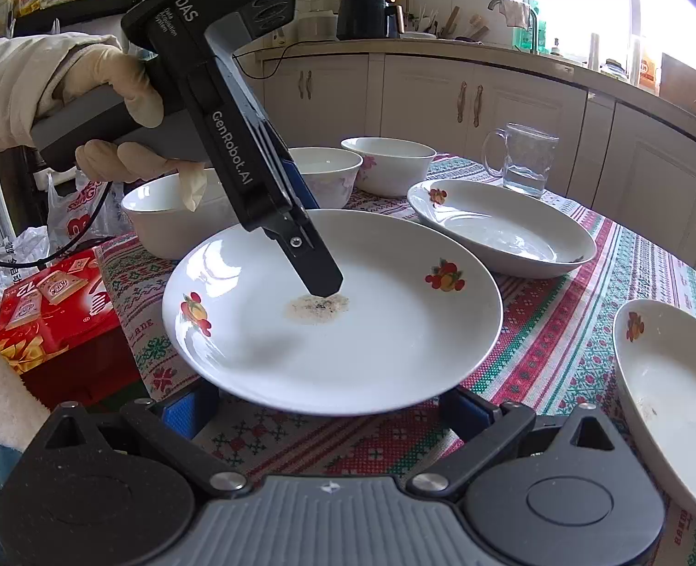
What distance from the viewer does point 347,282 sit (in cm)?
22.4

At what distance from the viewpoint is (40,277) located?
0.456m

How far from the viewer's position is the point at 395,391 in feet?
0.464

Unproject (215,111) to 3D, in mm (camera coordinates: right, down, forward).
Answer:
(-49, -65, 111)

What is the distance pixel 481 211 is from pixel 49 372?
0.550 metres

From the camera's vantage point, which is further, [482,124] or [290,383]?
[482,124]

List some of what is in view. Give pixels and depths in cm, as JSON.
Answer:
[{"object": "red box", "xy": [52, 305], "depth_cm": 38.8}, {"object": "plate", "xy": [388, 337], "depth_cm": 18.3}]

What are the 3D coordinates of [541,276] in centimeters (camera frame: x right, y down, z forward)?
(14.3, -0.7, 22.6)

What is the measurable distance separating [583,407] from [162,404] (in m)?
0.126

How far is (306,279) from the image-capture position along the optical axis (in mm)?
165

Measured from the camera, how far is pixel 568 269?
0.214 metres

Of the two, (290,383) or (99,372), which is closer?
(290,383)

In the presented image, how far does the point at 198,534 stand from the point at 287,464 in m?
0.089

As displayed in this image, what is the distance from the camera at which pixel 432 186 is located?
0.334 meters

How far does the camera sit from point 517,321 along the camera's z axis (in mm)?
205

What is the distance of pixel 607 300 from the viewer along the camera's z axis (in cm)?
23.2

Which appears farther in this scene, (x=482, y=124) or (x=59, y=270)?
(x=482, y=124)

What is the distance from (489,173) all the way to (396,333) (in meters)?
0.441
